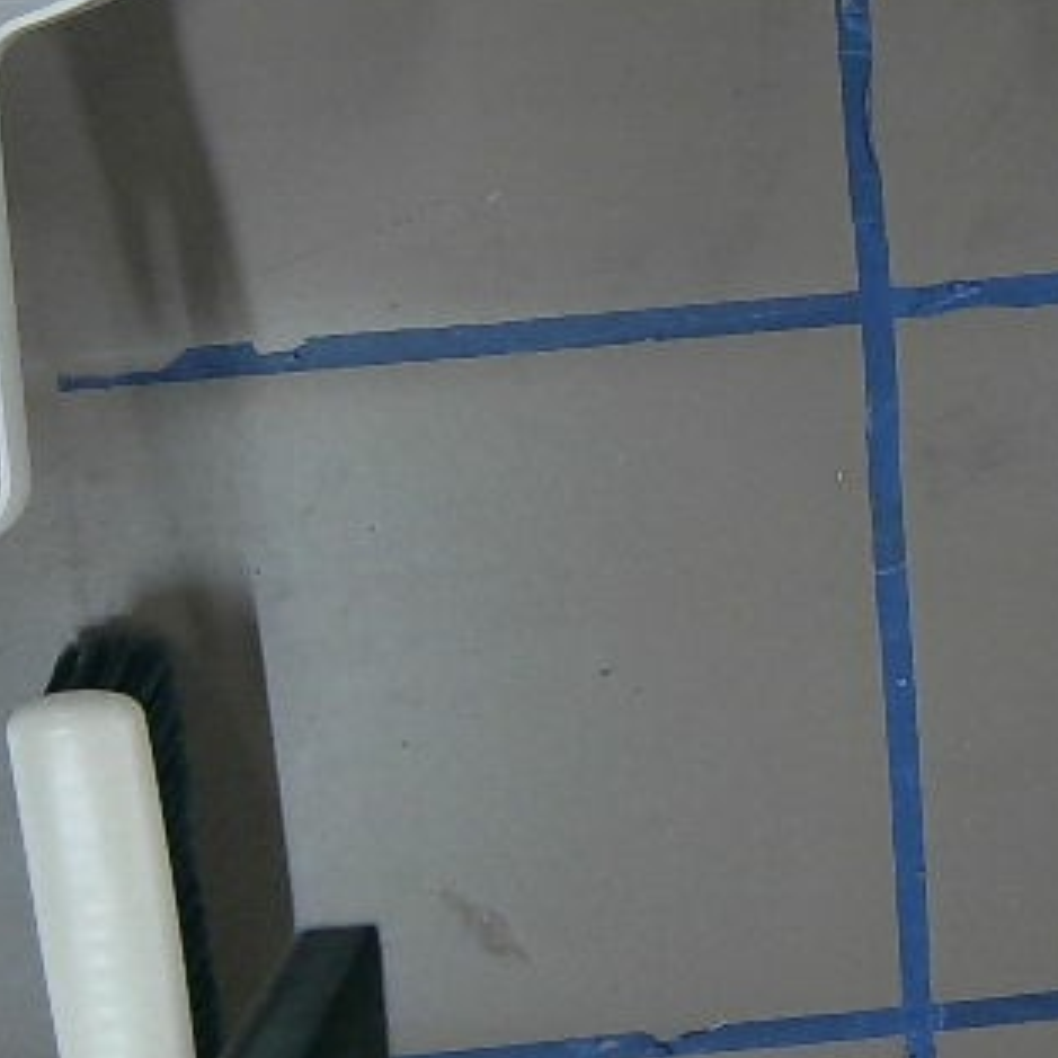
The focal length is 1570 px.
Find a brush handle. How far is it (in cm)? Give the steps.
Pixel: (86, 772)
Edges: (38, 921), (175, 901)
Apparent size = sqrt((175 - 38)^2 + (921 - 901)^2) = 138 px
Actual size ≈ 3.8 cm
Distance = focal length * actual size / apparent size = 1570 * 3.8 / 138 = 43.2 cm
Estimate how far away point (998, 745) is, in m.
0.508
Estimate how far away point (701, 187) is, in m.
0.477
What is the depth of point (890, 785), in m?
0.509
